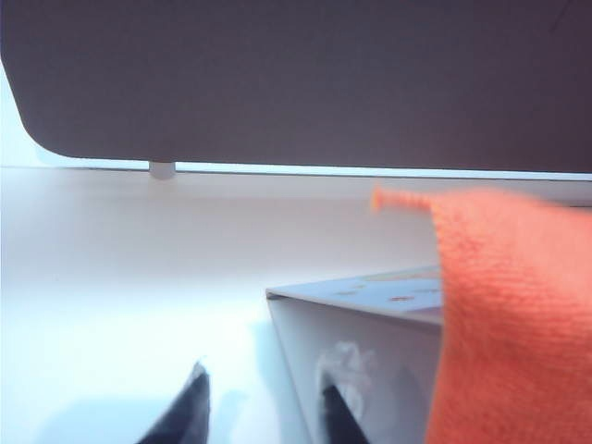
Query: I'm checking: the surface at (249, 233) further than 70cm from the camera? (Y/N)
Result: N
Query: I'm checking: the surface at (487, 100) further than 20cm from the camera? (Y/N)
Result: Y
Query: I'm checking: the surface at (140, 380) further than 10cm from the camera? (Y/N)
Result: Y
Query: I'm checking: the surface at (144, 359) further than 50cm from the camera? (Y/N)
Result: N
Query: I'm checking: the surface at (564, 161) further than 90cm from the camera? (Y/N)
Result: N
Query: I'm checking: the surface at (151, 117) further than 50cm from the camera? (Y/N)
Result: N
